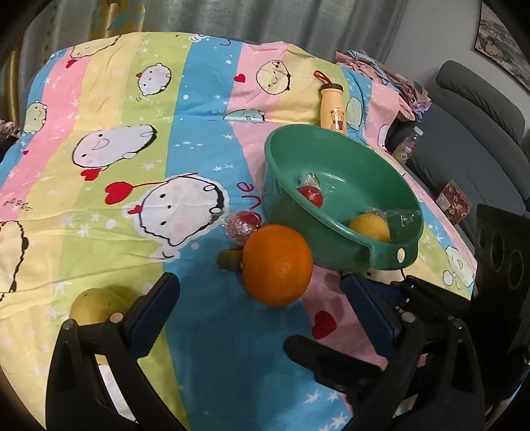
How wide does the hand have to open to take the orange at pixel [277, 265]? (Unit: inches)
Maybe 2.1 inches.
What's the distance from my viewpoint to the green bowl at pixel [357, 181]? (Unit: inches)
Around 11.7 inches.
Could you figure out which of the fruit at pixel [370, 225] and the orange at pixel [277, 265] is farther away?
The fruit sits farther back.
